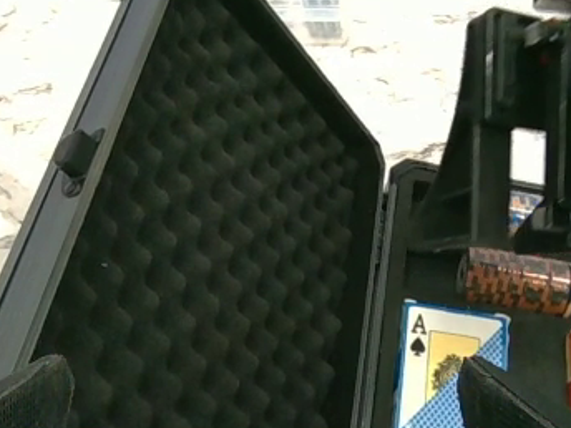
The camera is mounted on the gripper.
Q: depth of the spot at pixel (206, 309)
In mm, please.
A: 336 millimeters.
Q: Which is the more faraway one, the spot at pixel (180, 80) or the spot at pixel (485, 181)?
A: The spot at pixel (180, 80).
Q: Estimate depth: the spot at pixel (22, 140). In mm, please.
A: 528 millimeters.
Q: Relative to the camera, is the spot at pixel (238, 143) nearer than the spot at pixel (178, 203)? Write 1 for yes and 0 for no.
A: 0
Q: Distance between the spot at pixel (57, 171) and the spot at pixel (238, 143) please
In mm, please.
A: 126 millimeters.
Q: What's the range from the camera to the spot at pixel (57, 171), in mm?
A: 283 millimeters.
Q: Between the spot at pixel (206, 309) and the spot at pixel (22, 140), how far is it, in mm?
A: 277 millimeters.
